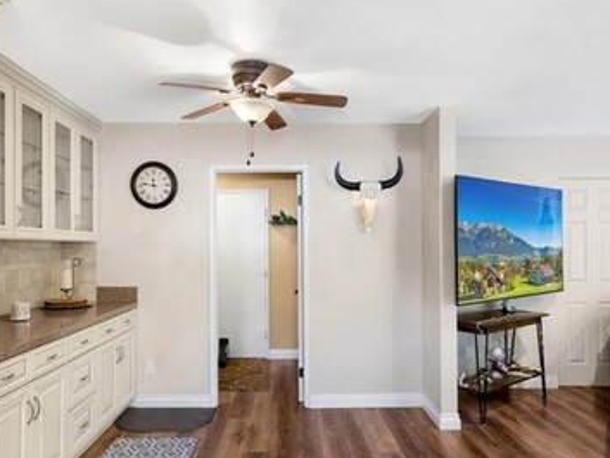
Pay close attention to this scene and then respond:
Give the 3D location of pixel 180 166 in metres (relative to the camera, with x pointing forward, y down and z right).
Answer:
(3.77, -0.53, -1.11)

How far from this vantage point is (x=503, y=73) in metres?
2.90

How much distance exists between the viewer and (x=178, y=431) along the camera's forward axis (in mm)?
3112

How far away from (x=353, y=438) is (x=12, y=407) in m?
2.23

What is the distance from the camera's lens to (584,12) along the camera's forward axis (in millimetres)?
2199

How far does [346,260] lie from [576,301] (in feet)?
7.99

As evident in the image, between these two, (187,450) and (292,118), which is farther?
(292,118)

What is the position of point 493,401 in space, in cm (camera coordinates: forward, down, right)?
(390, 160, 171)

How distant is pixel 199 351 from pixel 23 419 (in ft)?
5.69

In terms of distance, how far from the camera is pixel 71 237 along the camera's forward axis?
3.21 metres

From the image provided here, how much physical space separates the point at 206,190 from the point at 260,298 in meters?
2.17

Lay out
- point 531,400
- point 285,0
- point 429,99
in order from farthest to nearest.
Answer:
point 531,400 > point 429,99 > point 285,0

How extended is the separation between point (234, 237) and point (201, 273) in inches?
74.4

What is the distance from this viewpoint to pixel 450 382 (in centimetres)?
332

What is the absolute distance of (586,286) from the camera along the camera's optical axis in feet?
14.4

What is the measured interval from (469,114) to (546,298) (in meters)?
2.05

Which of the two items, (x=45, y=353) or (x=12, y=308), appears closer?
(x=45, y=353)

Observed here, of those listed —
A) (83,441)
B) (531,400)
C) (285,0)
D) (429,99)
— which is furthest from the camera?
(531,400)

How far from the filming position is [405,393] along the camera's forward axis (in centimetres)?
375

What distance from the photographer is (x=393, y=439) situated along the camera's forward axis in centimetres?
308

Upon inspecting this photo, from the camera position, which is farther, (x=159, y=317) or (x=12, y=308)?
(x=159, y=317)

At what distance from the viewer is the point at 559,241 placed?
417 cm

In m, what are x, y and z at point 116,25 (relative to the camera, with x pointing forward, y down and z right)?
(2.17, -1.00, -0.94)
